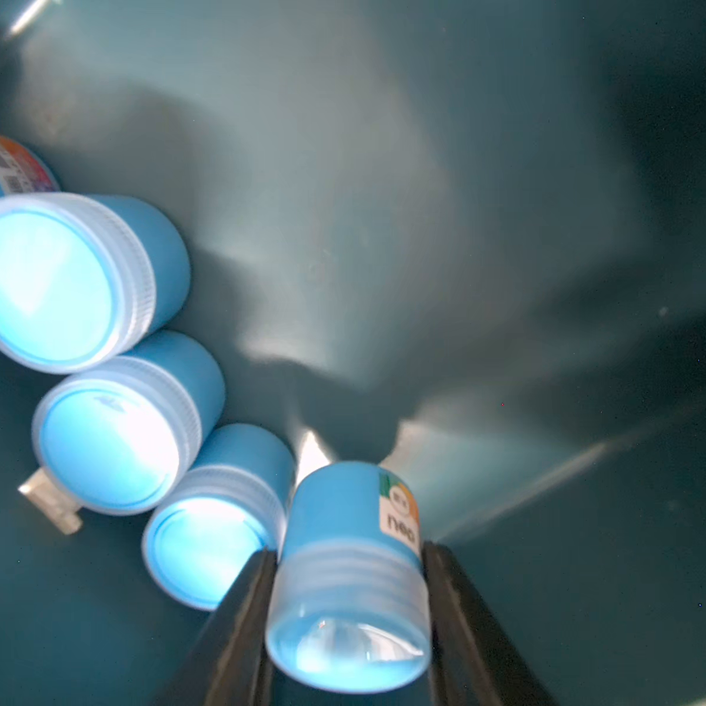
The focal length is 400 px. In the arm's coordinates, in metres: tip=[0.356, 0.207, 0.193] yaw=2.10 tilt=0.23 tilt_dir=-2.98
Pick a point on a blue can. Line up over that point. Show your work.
Blue can: at (350, 619)
Where the gripper would land: (355, 572)
Offset right in the picture ~ -0.001 m
Offset up in the picture ~ 0.005 m (measured in the arm's xy plane; from this camera angle, the point appears below the landing spot)
Picture right, in the arm's axes = (cos(yaw), sin(yaw)) = (cos(2.10), sin(2.10)) = (-0.505, 0.863)
Picture up, in the arm's axes = (-sin(yaw), cos(yaw)) = (-0.863, -0.505)
Move = offset right * picture right + offset up * picture up = -0.001 * (-0.505, 0.863) + 0.005 * (-0.863, -0.505) = (-0.004, -0.003) m
Target = tip + move = (0.356, 0.207) + (-0.004, -0.003) = (0.352, 0.204) m
Distance to move = sqrt((-0.004)**2 + (-0.003)**2) = 0.005 m
Lined up to begin with (within 0.02 m)? 0.005 < 0.02, so yes
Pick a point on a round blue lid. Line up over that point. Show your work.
Round blue lid: at (40, 287)
Where the gripper would land: (355, 572)
Offset right in the picture ~ -0.072 m
Offset up in the picture ~ 0.062 m
Picture right, in the arm's axes = (cos(yaw), sin(yaw)) = (cos(2.10), sin(2.10)) = (-0.505, 0.863)
Picture up, in the arm's axes = (-sin(yaw), cos(yaw)) = (-0.863, -0.505)
Move = offset right * picture right + offset up * picture up = -0.072 * (-0.505, 0.863) + 0.062 * (-0.863, -0.505) = (-0.017, -0.093) m
Target = tip + move = (0.356, 0.207) + (-0.017, -0.093) = (0.339, 0.114) m
Distance to move = sqrt((-0.017)**2 + (-0.093)**2) = 0.095 m
Lined up to begin with (within 0.02 m)? 0.095 >= 0.02, so no
